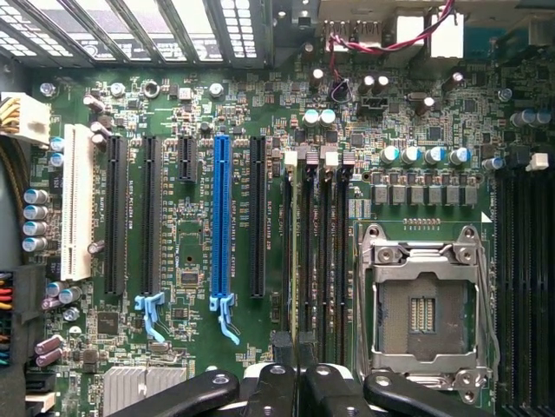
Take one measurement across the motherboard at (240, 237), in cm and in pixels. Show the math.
Real size: about 27.3 cm
Edge pixels: (25, 240), (495, 234)
Apparent size = sqrt((495 - 25)^2 + (240 - 234)^2) = 470 px
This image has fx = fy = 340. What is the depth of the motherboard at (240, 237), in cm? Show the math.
Distance = focal length * real size / apparent size = 340 * 27.3 / 470 = 19.7 cm
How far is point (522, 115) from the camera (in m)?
0.197
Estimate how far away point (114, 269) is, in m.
0.192
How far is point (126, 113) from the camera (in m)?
0.202
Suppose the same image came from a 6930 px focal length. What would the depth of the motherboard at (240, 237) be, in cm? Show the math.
Distance = focal length * real size / apparent size = 6930 * 27.3 / 470 = 402.5 cm
